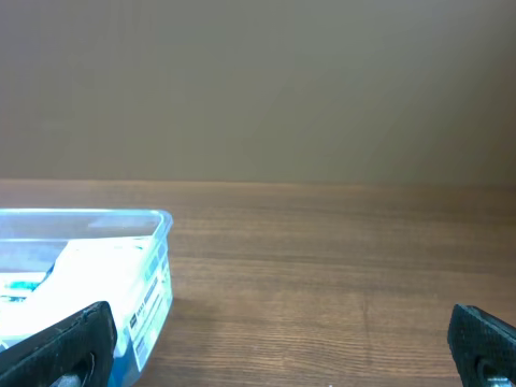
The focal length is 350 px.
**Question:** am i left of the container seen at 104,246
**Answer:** no

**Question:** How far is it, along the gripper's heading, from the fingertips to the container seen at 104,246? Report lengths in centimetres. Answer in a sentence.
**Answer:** The fingertips would come level with the container seen at 104,246 after a forward move of 19.1 cm.

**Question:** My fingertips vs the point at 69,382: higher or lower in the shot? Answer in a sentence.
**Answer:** In the shot, the fingertips appear higher than the point at 69,382.

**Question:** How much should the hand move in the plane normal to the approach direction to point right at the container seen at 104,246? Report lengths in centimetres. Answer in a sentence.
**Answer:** Aligning the claw with the container seen at 104,246 in the tool frame takes 16.9 cm to the left and 10.3 cm down.

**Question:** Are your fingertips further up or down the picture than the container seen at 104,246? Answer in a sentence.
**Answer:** The fingertips are further down in the picture.

